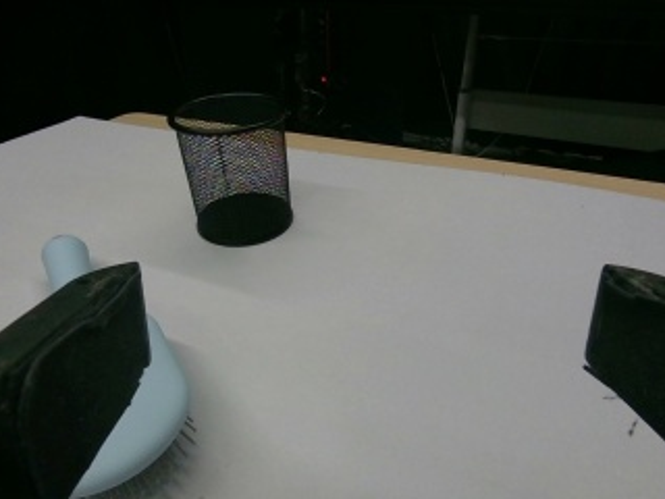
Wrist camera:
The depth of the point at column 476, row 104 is 1.656m.
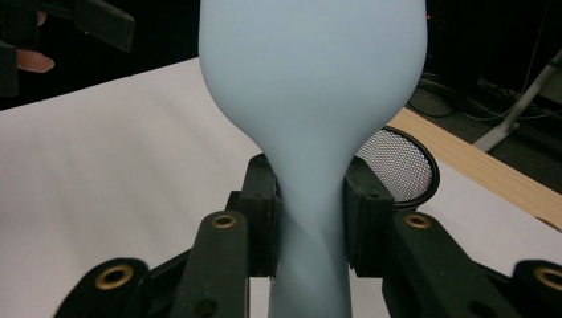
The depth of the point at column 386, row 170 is 0.273m.
